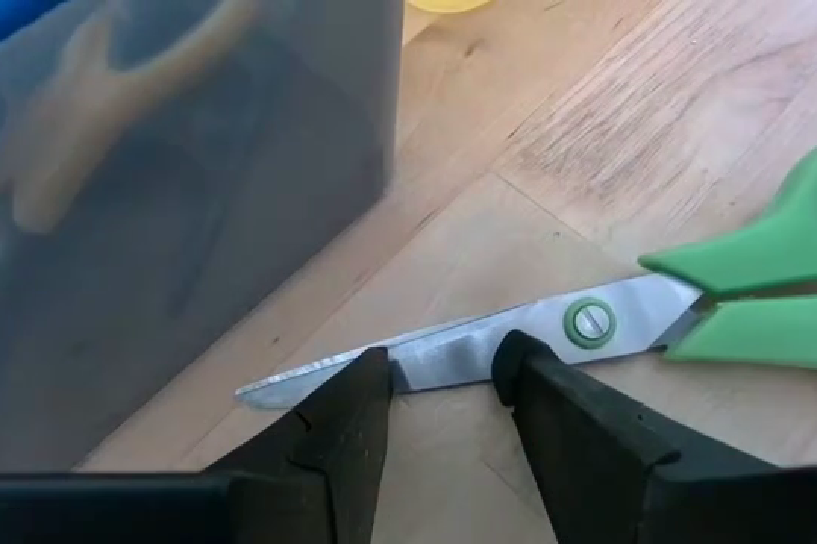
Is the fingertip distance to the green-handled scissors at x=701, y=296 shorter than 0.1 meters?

Yes

